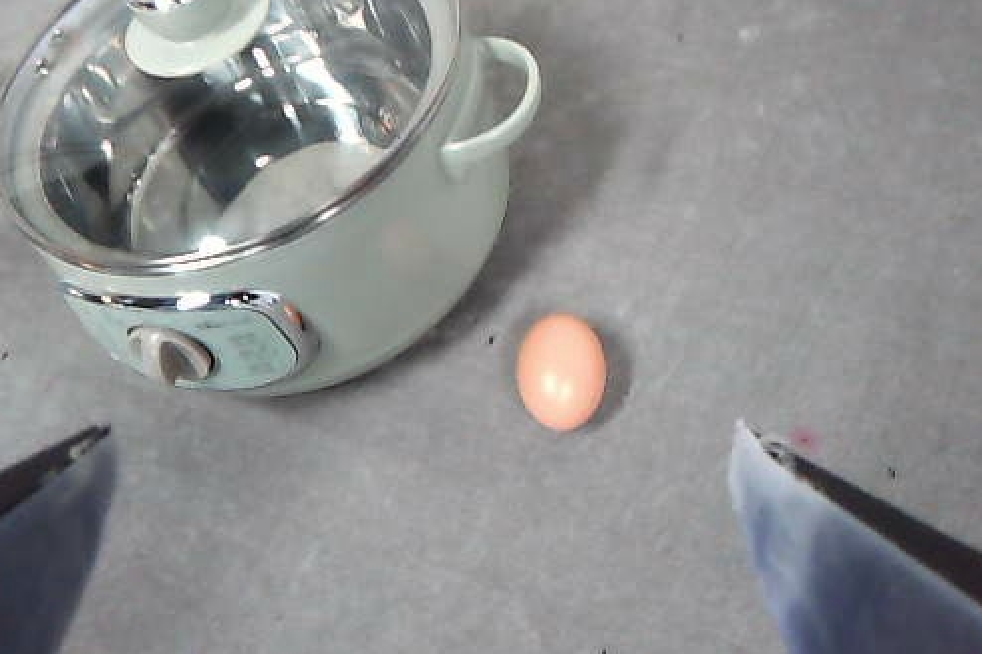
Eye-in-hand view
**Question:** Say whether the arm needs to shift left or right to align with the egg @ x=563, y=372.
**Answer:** From what I can see, right.

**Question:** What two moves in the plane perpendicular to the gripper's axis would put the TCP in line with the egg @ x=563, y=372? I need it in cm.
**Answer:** It's 5.5cm to the right and 11.8cm down.

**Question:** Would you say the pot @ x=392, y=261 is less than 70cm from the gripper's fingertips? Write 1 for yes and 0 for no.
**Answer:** 1

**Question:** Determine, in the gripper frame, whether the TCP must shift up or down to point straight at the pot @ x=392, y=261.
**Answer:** It's down in the gripper's frame.

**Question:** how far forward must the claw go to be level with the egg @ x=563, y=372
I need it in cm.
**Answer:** Estimated 25.4cm.

